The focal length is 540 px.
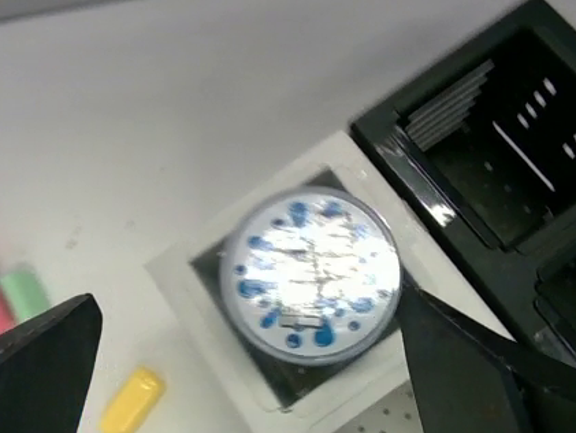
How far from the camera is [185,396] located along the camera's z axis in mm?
340

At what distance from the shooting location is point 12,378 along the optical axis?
0.097m

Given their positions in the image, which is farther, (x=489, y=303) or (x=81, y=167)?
(x=81, y=167)

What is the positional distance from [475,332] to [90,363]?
0.316ft

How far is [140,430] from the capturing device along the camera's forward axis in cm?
33.6

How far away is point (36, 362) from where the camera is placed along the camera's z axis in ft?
0.349

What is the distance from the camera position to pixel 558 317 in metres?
0.215

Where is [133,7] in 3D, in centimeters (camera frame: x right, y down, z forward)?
(-12.3, -16.6, 42.9)

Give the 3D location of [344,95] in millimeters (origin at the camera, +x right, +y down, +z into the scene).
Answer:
(40, -86, 391)

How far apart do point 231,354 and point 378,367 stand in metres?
0.059

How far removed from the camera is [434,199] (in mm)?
232

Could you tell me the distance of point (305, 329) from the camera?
185 millimetres

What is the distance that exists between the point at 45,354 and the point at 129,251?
0.874ft

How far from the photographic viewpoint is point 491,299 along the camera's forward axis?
0.220 meters

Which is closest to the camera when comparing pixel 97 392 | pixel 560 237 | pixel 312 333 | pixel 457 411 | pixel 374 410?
pixel 457 411

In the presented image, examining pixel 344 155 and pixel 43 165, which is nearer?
pixel 344 155

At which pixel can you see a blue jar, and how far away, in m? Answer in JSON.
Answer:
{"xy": [309, 271], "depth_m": 0.191}

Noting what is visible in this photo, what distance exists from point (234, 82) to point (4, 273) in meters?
0.214
